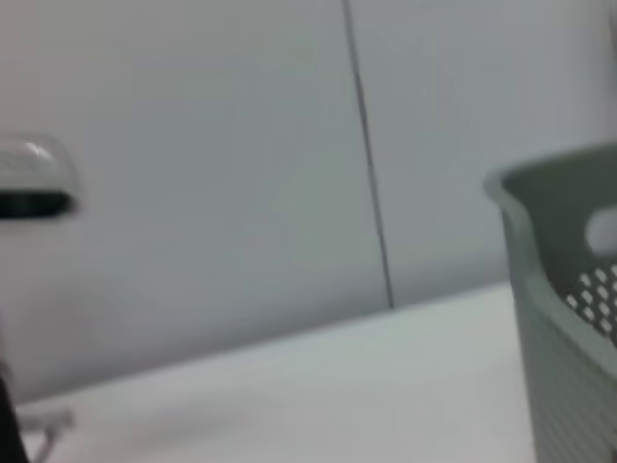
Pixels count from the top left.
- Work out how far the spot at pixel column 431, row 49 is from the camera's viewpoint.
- approx. 77.3 centimeters
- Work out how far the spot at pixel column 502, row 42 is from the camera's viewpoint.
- approx. 78.3 centimeters
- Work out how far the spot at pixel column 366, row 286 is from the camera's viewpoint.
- approx. 82.9 centimeters
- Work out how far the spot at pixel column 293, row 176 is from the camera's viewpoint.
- approx. 78.3 centimeters
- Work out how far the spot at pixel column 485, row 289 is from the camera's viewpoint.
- approx. 84.9 centimeters
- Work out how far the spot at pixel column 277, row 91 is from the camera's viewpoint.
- approx. 75.7 centimeters
